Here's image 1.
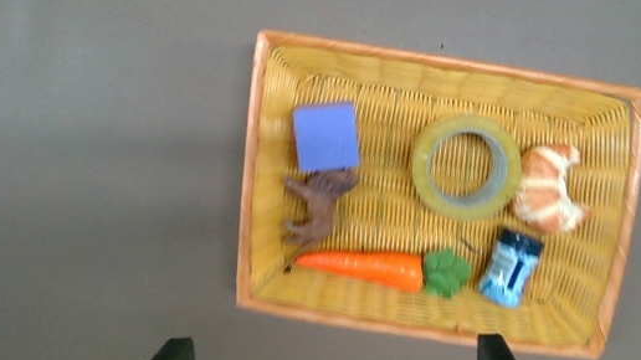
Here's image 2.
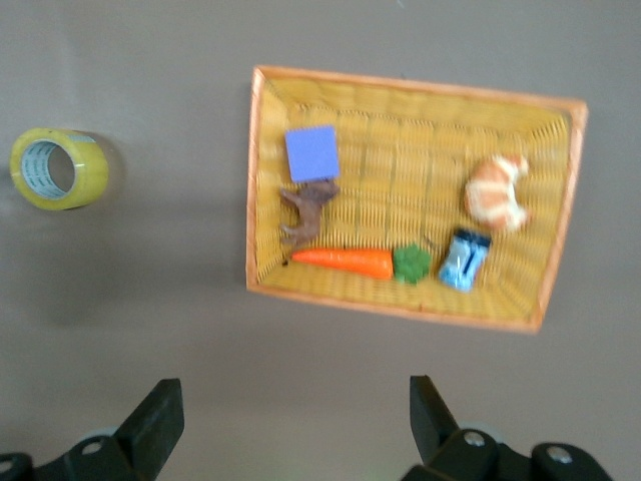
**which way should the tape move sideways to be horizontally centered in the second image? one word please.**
right

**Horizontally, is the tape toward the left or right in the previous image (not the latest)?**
right

